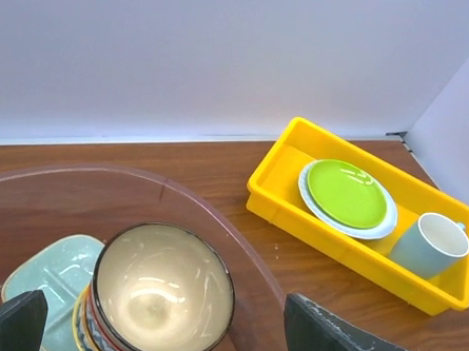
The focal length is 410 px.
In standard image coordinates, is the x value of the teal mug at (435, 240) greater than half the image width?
yes
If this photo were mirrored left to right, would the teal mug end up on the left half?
yes
